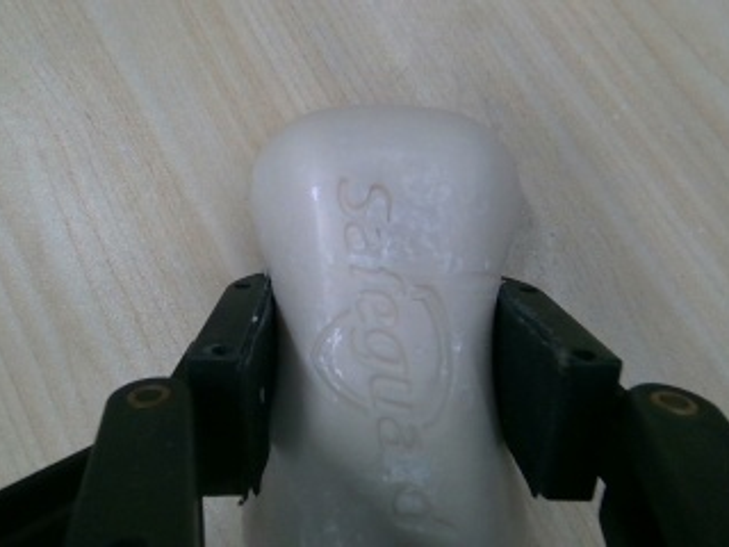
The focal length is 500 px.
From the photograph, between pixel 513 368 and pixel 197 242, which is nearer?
pixel 513 368

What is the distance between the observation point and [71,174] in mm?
112

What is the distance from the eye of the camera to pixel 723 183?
12.3cm

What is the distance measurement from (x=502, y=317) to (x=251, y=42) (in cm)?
8.7

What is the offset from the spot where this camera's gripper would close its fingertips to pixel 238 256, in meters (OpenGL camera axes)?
(-0.030, 0.010, 0.000)

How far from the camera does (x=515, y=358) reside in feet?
0.254

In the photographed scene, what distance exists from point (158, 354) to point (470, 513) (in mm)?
75

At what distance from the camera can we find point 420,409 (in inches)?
2.75

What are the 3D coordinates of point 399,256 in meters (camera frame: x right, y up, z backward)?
(0.005, 0.002, -0.073)

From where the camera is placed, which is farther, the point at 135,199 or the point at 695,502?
the point at 135,199

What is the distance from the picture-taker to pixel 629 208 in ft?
0.396

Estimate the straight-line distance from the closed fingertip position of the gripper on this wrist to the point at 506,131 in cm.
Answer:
5.3

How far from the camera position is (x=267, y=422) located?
0.077 meters

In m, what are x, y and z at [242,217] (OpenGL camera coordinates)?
(-0.028, 0.013, -0.114)

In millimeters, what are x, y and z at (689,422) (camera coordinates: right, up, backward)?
(40, -18, -63)

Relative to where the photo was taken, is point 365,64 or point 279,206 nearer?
point 279,206

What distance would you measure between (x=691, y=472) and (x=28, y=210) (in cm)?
13.2

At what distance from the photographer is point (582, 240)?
0.119 meters

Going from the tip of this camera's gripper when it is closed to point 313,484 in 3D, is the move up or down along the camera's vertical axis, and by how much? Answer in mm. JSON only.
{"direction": "down", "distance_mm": 24}

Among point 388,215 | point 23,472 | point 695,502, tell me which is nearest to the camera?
point 695,502

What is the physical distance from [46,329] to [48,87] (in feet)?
0.190

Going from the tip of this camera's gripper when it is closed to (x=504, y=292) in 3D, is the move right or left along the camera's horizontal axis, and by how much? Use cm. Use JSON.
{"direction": "right", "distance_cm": 2.2}

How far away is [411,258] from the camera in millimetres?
73

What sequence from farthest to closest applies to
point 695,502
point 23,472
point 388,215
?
point 23,472 > point 388,215 > point 695,502

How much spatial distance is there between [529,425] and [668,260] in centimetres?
7.0

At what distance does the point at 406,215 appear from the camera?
0.241 ft

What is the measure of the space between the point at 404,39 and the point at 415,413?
9.1cm
